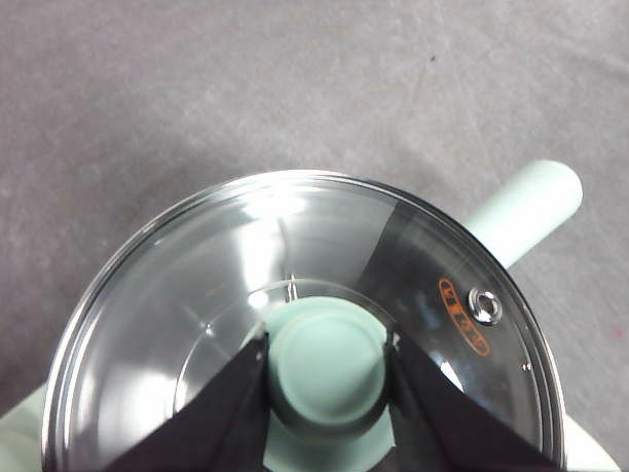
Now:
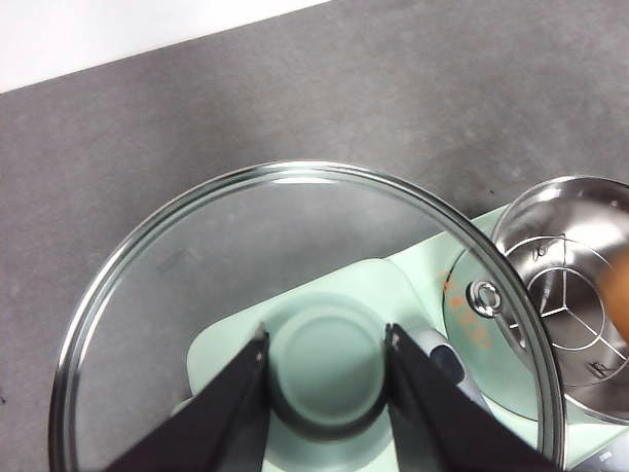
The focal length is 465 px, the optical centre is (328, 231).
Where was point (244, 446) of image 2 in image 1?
on the gripper
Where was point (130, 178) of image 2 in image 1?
out of view
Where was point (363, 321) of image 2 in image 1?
moved
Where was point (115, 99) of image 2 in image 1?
out of view
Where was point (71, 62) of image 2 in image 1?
out of view
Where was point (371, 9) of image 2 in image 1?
[27, 6]
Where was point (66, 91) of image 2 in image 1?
out of view
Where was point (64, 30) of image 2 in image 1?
out of view
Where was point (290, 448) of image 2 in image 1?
moved
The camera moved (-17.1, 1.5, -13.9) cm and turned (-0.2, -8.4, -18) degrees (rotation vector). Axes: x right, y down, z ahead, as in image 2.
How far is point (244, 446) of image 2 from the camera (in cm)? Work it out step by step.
Same point in image 1: it moves with the camera, so can't triangulate
Depth ≈ 9.3 cm
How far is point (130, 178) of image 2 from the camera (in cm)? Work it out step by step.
Same point in image 1: out of view, so can't triangulate
Depth ≈ 44.1 cm
